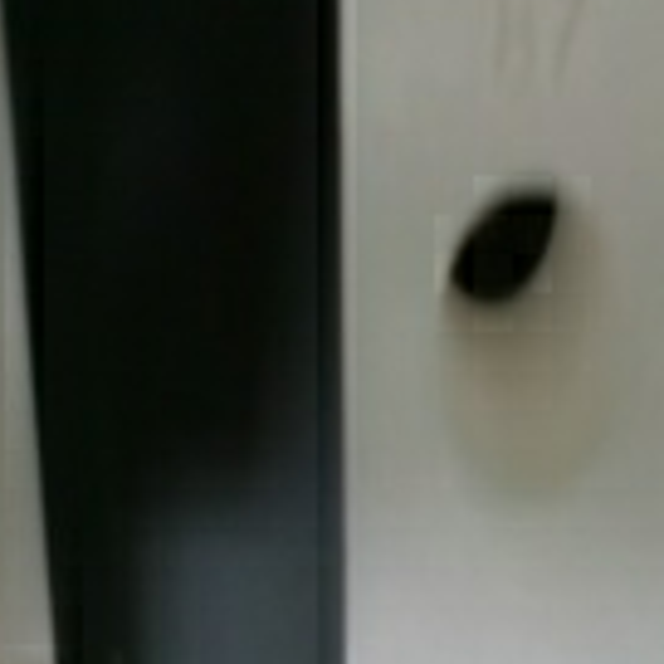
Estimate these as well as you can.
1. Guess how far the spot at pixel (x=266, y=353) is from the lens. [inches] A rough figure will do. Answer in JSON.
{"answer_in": 4}
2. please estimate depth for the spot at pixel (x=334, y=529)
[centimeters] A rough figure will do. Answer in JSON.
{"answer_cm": 10}
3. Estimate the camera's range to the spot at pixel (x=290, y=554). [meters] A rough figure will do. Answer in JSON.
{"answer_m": 0.10}
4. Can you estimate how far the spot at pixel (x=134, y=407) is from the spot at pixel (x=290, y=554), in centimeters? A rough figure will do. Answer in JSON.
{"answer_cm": 2}
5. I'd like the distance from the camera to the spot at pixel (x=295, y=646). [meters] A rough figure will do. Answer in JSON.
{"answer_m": 0.10}
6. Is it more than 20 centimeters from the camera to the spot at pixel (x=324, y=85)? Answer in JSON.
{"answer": false}
